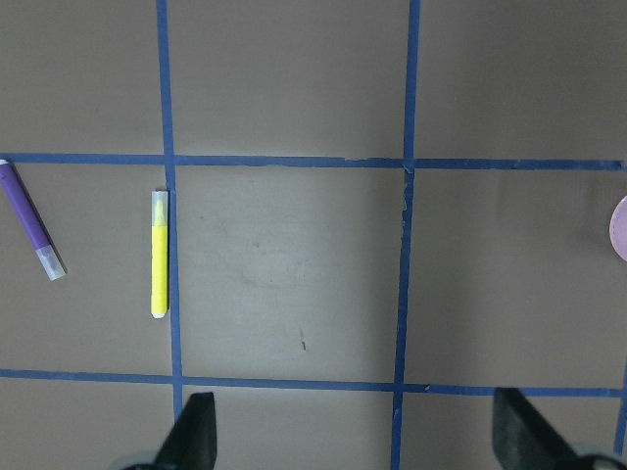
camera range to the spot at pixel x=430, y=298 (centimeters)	47.0
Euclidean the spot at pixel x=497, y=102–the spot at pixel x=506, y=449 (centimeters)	37.3
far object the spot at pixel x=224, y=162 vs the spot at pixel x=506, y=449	spot at pixel x=224, y=162
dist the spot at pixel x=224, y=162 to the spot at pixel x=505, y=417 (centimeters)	37.6
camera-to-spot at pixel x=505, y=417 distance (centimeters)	13.6
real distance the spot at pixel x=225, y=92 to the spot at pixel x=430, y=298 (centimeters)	29.2
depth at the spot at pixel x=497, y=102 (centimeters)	43.4
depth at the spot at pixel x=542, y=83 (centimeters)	42.9
